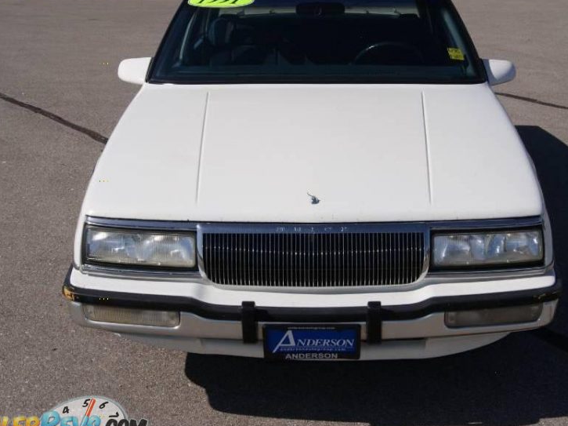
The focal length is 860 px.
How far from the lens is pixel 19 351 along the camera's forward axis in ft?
13.4

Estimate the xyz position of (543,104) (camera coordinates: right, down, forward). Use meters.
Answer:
(2.80, -1.17, 9.16)

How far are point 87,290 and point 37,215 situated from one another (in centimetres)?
267

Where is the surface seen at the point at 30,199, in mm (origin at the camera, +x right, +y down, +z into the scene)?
(-1794, -96, 6171)

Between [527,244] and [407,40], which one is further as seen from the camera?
[407,40]

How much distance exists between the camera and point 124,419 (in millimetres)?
3570

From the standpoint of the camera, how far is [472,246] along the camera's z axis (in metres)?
3.28

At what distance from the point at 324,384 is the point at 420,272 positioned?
0.80 m

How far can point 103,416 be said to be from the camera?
3.60m

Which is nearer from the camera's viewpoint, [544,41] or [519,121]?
[519,121]

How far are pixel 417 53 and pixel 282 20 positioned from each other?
2.58 feet

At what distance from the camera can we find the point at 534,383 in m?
3.74

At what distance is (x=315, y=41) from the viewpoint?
15.4 ft

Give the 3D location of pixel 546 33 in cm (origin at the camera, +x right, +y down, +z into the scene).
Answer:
(470, -321, 1517)

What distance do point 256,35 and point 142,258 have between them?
6.19 feet

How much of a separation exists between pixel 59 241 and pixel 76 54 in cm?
805

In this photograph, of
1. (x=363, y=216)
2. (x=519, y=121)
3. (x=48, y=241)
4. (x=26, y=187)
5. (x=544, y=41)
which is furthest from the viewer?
(x=544, y=41)

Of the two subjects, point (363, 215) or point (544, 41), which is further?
point (544, 41)

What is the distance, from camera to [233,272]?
329 cm

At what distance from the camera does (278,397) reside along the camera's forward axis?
3676mm

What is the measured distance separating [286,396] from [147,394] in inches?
23.4

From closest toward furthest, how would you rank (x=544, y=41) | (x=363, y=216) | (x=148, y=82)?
(x=363, y=216) → (x=148, y=82) → (x=544, y=41)

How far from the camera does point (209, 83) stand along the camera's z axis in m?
4.42
